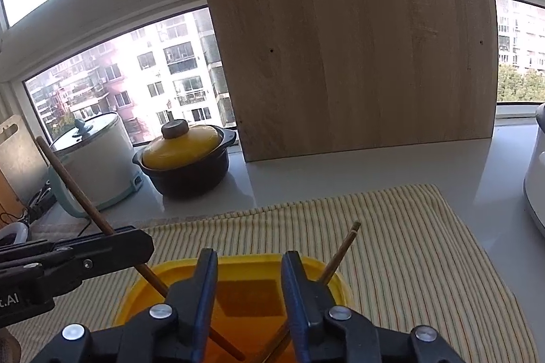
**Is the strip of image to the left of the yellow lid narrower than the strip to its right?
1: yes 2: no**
1: yes

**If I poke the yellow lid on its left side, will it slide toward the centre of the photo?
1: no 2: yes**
2: yes

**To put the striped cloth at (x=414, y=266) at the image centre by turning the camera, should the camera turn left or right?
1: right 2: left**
1: right

